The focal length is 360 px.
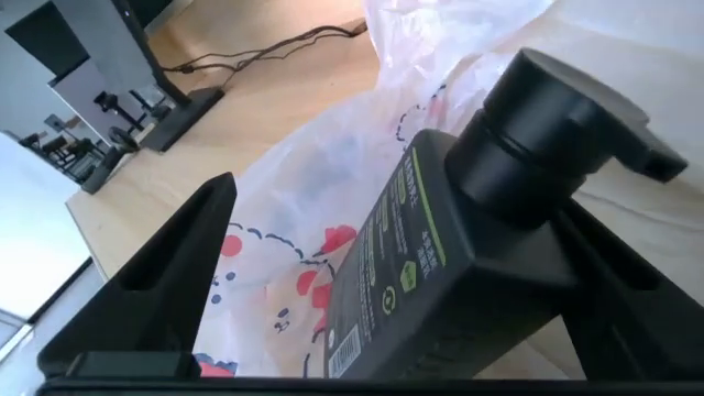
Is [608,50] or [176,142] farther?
[176,142]

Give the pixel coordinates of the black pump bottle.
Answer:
(428, 264)

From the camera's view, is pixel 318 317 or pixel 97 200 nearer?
pixel 318 317

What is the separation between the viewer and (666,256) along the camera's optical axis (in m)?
0.13

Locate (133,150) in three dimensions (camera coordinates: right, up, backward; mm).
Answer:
(-457, 100, -751)

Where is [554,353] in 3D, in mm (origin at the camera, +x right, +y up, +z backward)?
(78, -59, -136)

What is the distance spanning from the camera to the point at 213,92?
70.6 centimetres

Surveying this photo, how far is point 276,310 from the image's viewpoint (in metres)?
0.19

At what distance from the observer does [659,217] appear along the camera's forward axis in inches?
5.64

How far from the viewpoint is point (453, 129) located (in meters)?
0.23

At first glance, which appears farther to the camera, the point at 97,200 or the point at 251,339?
the point at 97,200

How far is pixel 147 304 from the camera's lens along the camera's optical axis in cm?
7.2

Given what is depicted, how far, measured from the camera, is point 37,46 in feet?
8.24

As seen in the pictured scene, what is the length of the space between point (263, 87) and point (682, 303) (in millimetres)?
616

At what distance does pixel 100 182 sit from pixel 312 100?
54.3 centimetres

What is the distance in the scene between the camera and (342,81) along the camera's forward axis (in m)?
0.44

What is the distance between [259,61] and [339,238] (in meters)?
0.67

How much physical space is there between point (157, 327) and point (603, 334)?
3.64 inches
